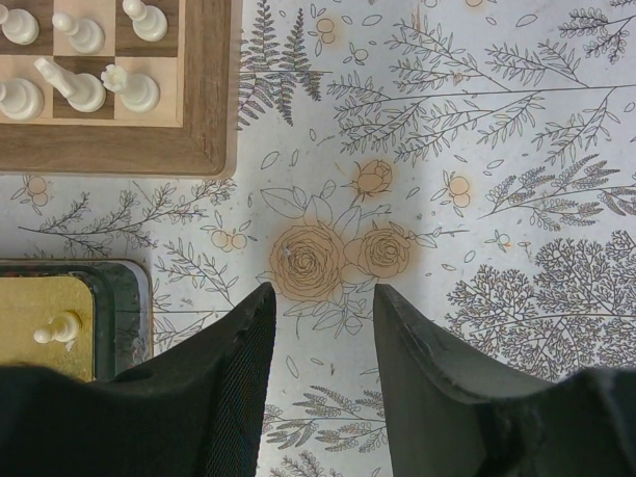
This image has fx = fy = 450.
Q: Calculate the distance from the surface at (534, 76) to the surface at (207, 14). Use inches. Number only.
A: 6.6
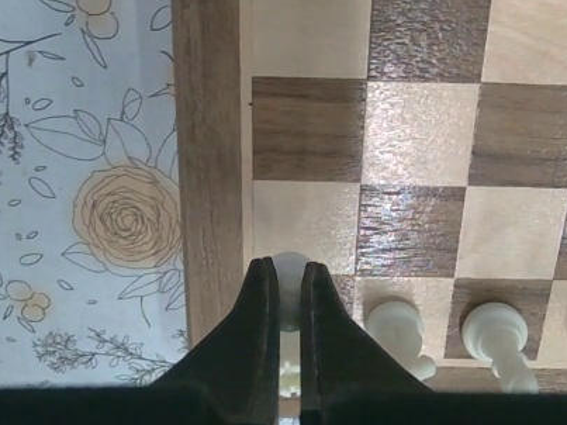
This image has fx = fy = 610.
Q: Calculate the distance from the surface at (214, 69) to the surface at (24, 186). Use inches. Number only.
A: 3.4
